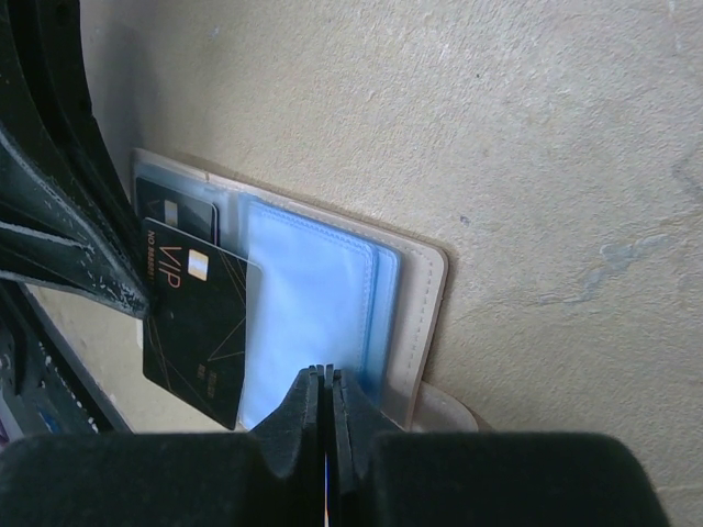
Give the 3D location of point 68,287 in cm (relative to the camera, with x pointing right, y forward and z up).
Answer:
(-11.3, 18.5, -0.9)

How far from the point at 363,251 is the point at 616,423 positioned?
3.01 inches

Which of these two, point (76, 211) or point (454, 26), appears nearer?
point (454, 26)

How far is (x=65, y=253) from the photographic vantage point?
0.181 metres

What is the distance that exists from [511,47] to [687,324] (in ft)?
0.231

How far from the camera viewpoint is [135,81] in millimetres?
209

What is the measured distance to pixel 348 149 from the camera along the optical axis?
144mm

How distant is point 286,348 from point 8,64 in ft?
0.422

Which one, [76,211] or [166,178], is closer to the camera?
[76,211]

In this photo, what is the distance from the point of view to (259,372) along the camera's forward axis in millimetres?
180

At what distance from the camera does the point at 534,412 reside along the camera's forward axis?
0.404 feet

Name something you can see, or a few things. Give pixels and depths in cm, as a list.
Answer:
- black card (194, 329): 19.1 cm
- seated card (178, 209): 18.9 cm
- open card holder (312, 296): 15.5 cm

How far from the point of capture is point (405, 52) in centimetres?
12.6

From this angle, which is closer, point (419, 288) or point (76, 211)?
point (419, 288)

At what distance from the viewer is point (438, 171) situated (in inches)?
5.00

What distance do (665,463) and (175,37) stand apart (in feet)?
0.683

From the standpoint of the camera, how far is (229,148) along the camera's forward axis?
0.583ft

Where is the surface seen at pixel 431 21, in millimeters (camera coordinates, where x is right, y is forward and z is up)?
(20, 120, 61)
